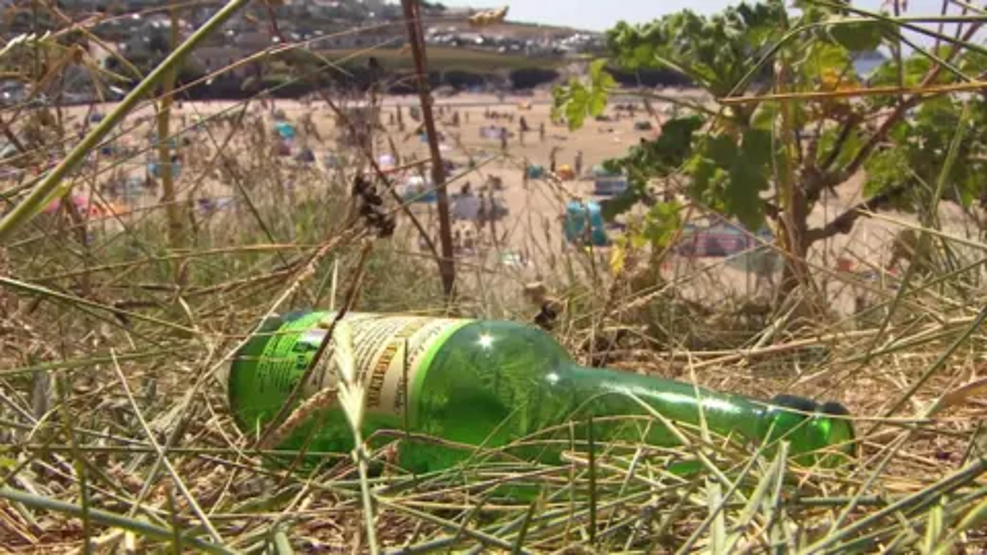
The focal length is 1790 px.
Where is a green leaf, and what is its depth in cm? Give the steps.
Location: (747, 192)
Opposite edges: (745, 157), (749, 229)
Size in the image = √((749 - 745)² + (229 - 157)²) = 72 px
Real size ≈ 5.4 cm
Depth = focal length × real size / size in the image = 1790 × 5.4 / 72 = 134.2 cm
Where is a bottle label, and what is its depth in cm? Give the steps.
Location: (375, 354)
Opposite edges: (282, 348), (469, 321)
Size in the image = √((469 - 282)² + (348 - 321)²) = 189 px
Real size ≈ 8.5 cm
Depth = focal length × real size / size in the image = 1790 × 8.5 / 189 = 80.5 cm
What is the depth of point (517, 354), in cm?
85.6
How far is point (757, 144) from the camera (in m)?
1.335
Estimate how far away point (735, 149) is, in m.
1.350
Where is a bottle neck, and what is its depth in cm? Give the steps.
Location: (671, 399)
Opposite edges: (566, 371), (763, 422)
Size in the image = √((763 - 566)² + (422 - 371)²) = 203 px
Real size ≈ 9.2 cm
Depth = focal length × real size / size in the image = 1790 × 9.2 / 203 = 81.1 cm
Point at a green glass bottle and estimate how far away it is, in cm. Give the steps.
Location: (494, 393)
Opposite edges: (235, 368), (852, 430)
Size in the image = √((852 - 235)² + (430 - 368)²) = 620 px
Real size ≈ 28.7 cm
Depth = focal length × real size / size in the image = 1790 × 28.7 / 620 = 82.9 cm
